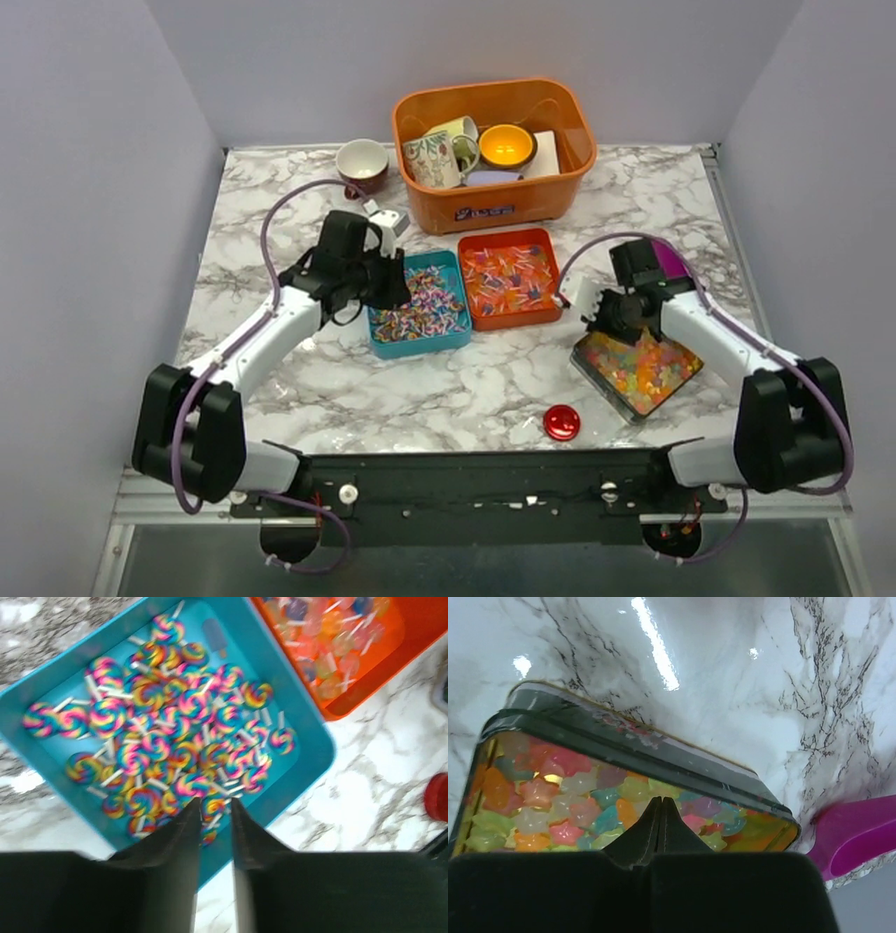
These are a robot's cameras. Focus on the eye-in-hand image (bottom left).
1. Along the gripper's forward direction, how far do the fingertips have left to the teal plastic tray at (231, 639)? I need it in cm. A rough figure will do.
Looks like 16 cm.
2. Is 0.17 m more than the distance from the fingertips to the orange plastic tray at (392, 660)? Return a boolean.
false
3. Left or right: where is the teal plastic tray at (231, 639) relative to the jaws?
Going by the photo, right.
